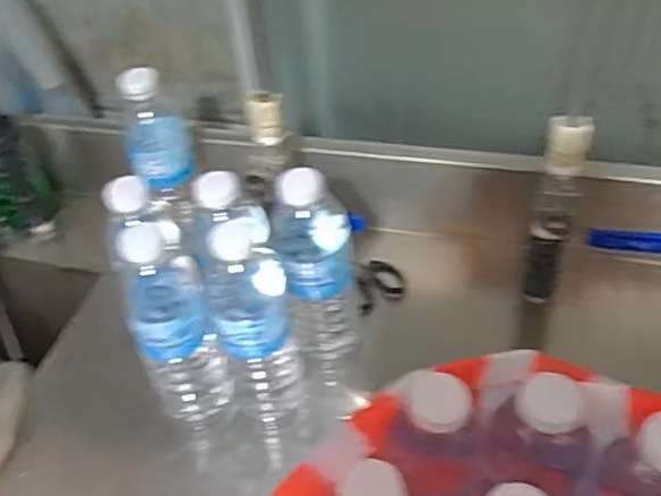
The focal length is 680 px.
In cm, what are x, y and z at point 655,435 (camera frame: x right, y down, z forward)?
(16.1, 9.3, 34.5)

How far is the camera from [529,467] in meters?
0.381

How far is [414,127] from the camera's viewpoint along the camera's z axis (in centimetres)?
76.6

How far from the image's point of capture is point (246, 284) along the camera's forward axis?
0.489 meters

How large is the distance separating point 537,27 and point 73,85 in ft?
1.836

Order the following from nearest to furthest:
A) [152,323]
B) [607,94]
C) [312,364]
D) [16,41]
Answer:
[152,323] → [312,364] → [607,94] → [16,41]

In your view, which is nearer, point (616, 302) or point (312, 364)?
point (312, 364)

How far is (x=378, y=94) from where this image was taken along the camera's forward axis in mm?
755

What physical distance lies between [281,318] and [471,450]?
0.186m

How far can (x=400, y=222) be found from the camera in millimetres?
737

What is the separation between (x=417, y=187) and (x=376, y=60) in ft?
0.480

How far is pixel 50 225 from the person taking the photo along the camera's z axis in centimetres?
81.8

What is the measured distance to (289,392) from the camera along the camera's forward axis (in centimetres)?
59.5

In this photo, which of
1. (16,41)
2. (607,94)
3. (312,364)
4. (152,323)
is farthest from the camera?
(16,41)

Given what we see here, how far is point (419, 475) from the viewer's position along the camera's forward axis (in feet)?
1.248

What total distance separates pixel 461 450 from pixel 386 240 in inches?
15.07

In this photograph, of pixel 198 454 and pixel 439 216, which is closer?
pixel 198 454

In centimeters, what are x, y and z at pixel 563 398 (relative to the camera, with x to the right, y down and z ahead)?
(11.9, 7.7, 35.5)

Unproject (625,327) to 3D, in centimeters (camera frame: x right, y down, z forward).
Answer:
(30.8, 8.3, 72.7)

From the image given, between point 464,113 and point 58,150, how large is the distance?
0.478m

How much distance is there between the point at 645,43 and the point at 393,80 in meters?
0.248

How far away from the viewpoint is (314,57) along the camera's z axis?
744 millimetres
